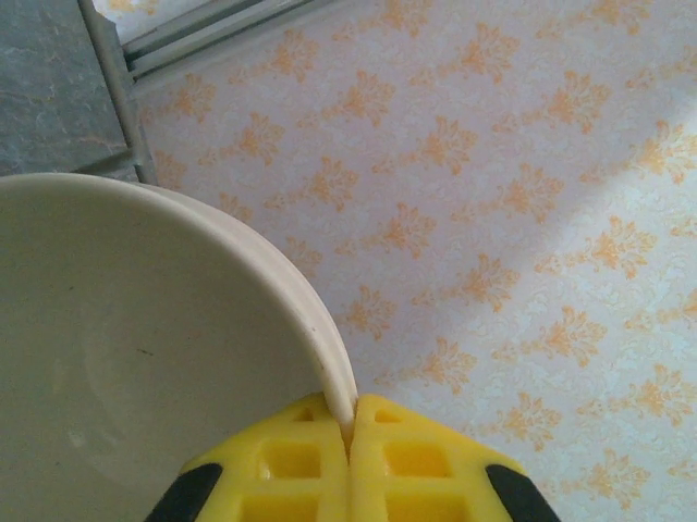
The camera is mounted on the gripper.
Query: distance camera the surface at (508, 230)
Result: About 416 mm.
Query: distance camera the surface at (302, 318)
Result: About 77 mm.
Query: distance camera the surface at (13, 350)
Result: About 116 mm.
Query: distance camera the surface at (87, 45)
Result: About 379 mm.
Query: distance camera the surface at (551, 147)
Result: About 403 mm.
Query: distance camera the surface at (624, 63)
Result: About 386 mm.
